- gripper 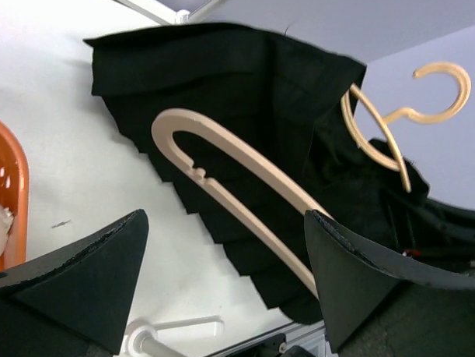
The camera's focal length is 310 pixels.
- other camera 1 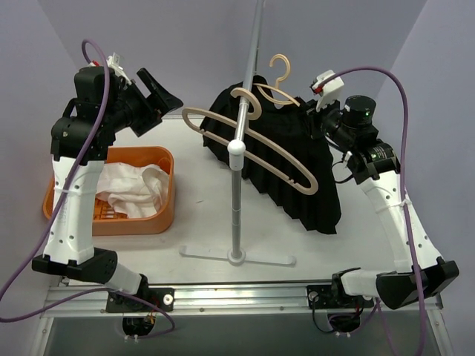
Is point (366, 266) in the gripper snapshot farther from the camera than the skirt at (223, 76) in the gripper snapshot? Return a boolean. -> false
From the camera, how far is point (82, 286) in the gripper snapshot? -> 87 millimeters
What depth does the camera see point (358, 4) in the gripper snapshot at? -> 623 millimeters
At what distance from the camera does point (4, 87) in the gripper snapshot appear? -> 446 millimeters
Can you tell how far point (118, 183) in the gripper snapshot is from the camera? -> 547 millimeters
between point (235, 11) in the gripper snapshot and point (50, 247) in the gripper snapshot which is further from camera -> point (235, 11) in the gripper snapshot
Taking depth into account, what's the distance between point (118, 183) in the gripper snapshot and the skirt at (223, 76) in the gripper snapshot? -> 322 millimeters
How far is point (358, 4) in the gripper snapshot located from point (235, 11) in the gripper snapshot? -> 254 millimeters
